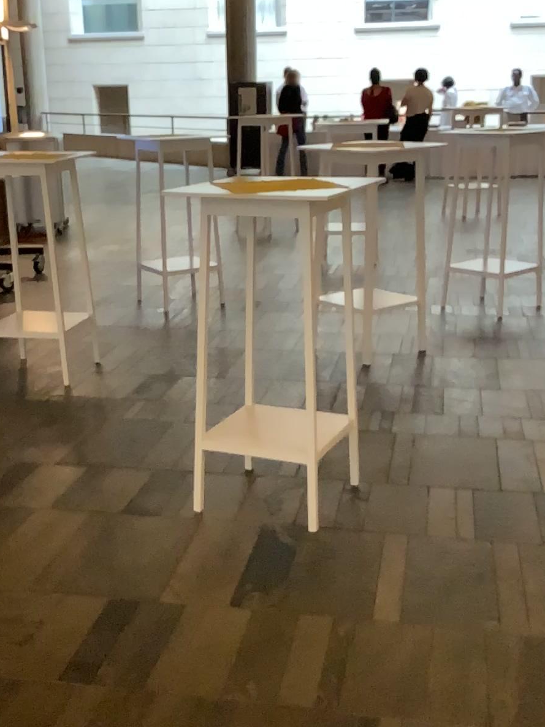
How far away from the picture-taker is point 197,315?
11.1 ft

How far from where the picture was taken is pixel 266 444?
11.1ft

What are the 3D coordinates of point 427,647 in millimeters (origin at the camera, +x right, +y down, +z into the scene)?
(433, 793, 2751)

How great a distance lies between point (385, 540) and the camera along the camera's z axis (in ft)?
11.1

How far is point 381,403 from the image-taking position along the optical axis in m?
4.90

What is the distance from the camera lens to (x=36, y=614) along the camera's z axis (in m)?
2.93

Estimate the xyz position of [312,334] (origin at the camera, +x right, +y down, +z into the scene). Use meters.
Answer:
(0.13, -0.10, 3.32)

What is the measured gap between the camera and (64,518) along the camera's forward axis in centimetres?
358

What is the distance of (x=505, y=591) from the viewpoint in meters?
3.05

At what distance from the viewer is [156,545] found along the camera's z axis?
337 cm

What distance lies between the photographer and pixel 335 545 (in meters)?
3.36

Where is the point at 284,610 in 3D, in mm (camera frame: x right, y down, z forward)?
(37, 742, 2945)
